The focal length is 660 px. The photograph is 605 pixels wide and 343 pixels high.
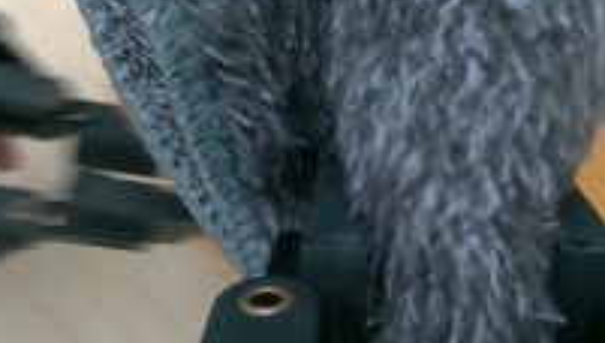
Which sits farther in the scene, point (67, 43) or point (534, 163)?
point (67, 43)

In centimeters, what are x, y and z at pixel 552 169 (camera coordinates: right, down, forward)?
(2.9, 0.0, 7.2)

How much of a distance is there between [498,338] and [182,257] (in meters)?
0.188

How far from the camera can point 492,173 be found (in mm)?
71

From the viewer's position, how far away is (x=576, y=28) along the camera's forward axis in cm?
7.0

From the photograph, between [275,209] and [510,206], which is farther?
[275,209]

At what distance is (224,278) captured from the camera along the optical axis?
0.790ft

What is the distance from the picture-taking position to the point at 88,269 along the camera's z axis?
0.823ft

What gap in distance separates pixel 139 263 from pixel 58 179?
0.056m

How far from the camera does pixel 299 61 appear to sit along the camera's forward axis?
0.303 feet

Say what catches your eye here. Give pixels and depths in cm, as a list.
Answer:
- grey fuzzy cloth (465, 94): 7.3 cm

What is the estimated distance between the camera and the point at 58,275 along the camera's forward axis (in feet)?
0.828

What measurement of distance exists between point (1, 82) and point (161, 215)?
0.173 feet

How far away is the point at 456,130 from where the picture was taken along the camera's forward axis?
7.3 centimetres

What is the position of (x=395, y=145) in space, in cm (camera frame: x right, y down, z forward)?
(1.1, -0.3, 7.6)

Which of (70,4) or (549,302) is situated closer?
(549,302)

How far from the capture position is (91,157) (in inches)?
7.10

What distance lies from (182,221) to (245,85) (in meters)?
0.087
